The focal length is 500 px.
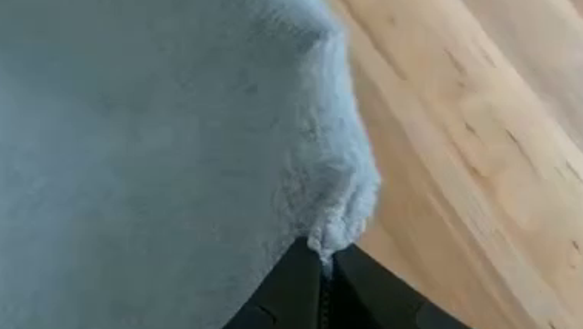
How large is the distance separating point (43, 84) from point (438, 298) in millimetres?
169

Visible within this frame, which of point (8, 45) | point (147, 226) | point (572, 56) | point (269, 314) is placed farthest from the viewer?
point (572, 56)

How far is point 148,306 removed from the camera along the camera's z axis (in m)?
0.166

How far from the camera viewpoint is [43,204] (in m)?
0.178

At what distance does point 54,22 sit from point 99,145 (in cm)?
5.7

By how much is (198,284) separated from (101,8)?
11.7cm

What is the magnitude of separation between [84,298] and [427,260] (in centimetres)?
12.2

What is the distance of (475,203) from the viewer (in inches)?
7.55

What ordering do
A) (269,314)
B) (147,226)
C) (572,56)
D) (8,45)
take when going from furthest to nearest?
(572,56) → (8,45) → (147,226) → (269,314)

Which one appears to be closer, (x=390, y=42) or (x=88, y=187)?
(x=88, y=187)

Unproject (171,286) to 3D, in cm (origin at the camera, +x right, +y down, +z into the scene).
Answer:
(-4.0, 4.1, 16.7)

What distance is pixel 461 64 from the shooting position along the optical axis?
21.3cm

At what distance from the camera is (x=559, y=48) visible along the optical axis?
21.9 centimetres

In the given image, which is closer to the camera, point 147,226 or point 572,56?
point 147,226

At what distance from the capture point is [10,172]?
180 millimetres

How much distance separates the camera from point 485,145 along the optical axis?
0.658 ft

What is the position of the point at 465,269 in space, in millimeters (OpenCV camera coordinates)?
(63, 38, 183)

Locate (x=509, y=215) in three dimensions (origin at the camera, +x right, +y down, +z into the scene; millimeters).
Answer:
(83, 19, 191)

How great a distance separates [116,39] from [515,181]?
166 mm

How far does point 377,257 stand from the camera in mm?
182

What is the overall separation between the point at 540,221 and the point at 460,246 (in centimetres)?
3.4

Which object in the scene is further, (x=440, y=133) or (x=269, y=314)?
(x=440, y=133)

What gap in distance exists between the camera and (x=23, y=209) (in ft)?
0.579
